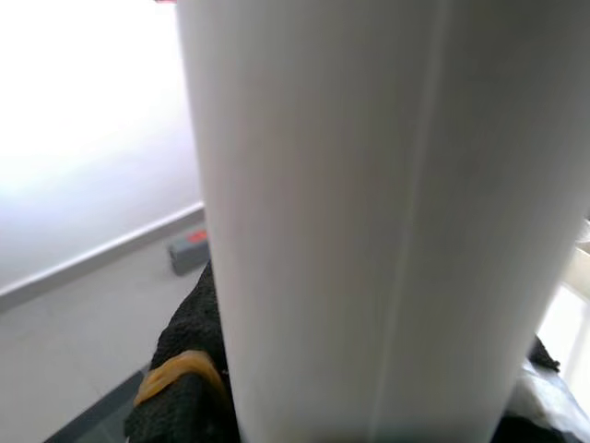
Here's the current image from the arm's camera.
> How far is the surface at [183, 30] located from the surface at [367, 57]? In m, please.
about 0.022 m
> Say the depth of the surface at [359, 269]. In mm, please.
about 47 mm
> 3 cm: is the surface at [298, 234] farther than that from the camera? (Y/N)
Y
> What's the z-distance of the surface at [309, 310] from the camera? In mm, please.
about 53 mm
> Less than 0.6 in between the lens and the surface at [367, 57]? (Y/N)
N
